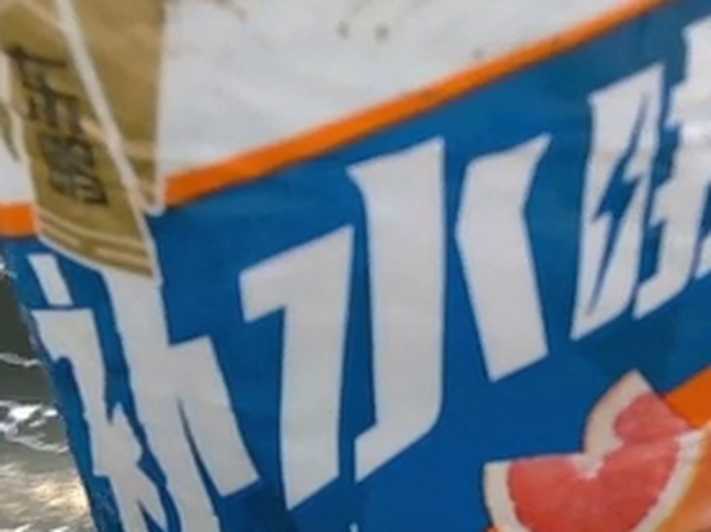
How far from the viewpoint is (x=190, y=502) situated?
6.7cm

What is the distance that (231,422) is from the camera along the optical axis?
6.2cm

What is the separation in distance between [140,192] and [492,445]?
0.03 meters

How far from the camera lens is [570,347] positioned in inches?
2.28

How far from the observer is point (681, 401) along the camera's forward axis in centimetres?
6.0

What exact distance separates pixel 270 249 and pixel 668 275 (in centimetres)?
2.2

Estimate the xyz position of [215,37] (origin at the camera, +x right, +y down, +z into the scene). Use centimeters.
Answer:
(-0.7, -1.1, 5.2)

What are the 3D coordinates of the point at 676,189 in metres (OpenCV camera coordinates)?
(0.017, -0.004, 0.053)

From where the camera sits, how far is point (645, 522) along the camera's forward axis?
2.55 inches

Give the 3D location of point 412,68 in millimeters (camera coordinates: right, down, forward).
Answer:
(3, -10, 51)

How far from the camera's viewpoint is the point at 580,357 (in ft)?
0.19

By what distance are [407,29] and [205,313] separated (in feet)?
0.07

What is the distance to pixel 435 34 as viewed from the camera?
5.0 centimetres

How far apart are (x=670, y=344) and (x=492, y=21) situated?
0.02 meters

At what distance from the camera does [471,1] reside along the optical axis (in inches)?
1.94

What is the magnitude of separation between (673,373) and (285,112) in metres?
0.03

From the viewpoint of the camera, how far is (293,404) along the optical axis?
0.199 feet
